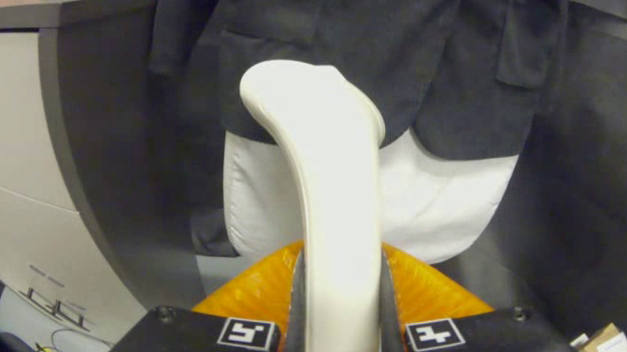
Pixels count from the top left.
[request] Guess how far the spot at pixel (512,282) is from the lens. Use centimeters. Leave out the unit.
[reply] 66.6
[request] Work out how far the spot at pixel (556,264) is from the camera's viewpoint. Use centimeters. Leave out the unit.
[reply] 51.8
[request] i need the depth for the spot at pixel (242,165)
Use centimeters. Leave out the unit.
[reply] 24.1
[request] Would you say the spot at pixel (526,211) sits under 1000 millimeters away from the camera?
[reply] Yes
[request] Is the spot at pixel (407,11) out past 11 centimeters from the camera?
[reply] Yes
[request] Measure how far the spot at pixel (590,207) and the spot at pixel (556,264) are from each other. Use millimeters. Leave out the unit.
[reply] 194
